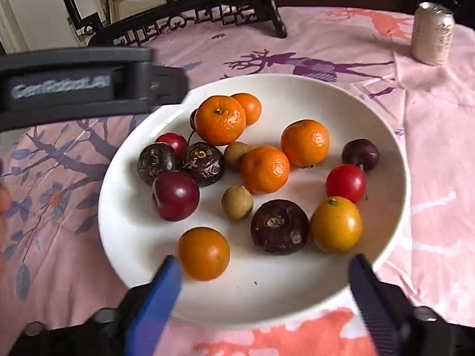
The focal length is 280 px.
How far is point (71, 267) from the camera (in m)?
0.208
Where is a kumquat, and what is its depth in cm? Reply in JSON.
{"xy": [204, 254], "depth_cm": 16.7}
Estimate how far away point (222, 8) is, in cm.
45.2
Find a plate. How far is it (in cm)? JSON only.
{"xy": [294, 299], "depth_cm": 15.9}
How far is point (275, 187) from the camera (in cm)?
21.4
